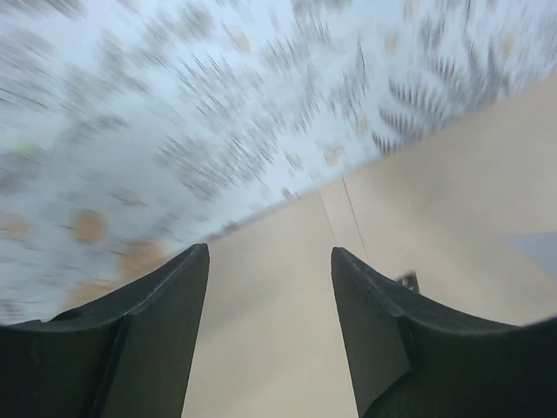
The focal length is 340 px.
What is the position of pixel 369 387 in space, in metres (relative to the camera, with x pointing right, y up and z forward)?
(0.027, -0.048, 0.093)

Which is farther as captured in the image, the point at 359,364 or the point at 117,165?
the point at 117,165

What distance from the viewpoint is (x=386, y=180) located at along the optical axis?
0.26m

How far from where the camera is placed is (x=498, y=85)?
0.901 feet

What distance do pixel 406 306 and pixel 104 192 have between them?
0.18 metres

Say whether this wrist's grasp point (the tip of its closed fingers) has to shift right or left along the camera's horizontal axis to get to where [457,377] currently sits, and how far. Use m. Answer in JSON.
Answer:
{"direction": "right", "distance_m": 0.031}

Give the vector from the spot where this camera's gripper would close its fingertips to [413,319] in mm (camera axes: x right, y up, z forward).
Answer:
(31, -4, -78)

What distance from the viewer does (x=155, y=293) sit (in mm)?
90

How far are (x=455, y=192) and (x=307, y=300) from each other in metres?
0.15

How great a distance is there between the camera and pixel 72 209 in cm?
19.9

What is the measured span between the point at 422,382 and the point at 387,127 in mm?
220

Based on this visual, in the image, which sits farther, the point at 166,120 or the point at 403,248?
the point at 403,248

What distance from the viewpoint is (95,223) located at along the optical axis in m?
0.20

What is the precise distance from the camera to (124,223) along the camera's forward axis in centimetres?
21.0

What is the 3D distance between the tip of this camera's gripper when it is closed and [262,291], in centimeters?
10.8

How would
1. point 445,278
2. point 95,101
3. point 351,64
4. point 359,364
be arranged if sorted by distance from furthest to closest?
point 445,278
point 351,64
point 95,101
point 359,364

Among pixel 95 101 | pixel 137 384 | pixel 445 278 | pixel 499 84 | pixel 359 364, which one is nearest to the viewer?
pixel 137 384

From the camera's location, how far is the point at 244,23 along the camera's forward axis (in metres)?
0.20

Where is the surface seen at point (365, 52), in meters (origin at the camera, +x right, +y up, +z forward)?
(0.065, 0.110, 0.233)

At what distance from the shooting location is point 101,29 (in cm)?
18.3

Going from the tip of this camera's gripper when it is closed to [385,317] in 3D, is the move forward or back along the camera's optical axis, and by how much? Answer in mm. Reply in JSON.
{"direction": "back", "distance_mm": 69}

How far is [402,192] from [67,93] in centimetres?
23.6

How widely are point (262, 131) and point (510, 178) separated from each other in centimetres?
23.5

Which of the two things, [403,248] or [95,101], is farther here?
[403,248]

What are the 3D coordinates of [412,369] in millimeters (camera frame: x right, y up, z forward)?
(27, -30, 65)

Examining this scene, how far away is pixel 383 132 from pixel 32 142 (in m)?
0.23

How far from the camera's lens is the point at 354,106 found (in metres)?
0.24
